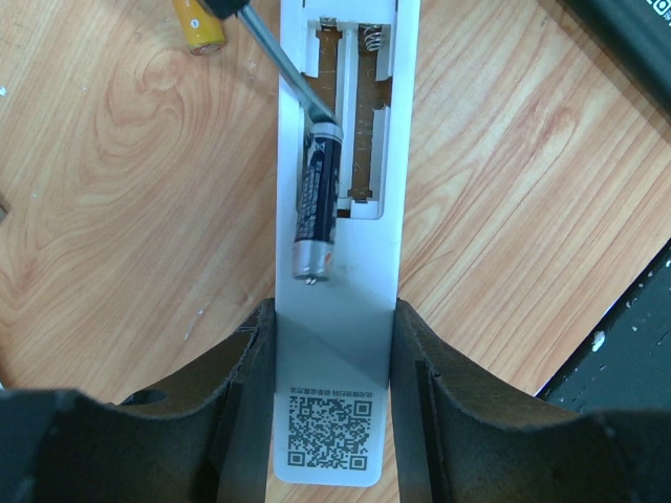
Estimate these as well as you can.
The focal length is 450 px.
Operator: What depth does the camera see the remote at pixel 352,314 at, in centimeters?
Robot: 12.8 centimeters, roughly.
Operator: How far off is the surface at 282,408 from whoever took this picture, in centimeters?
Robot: The camera is 13.1 centimeters from the surface at 282,408.
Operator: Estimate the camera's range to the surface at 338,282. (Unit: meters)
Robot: It's about 0.126 meters away.
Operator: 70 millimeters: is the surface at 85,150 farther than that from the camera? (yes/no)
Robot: yes
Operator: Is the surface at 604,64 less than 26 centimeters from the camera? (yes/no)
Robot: yes
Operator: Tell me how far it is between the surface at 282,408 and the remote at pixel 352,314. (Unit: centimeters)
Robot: It's about 3.5 centimeters.
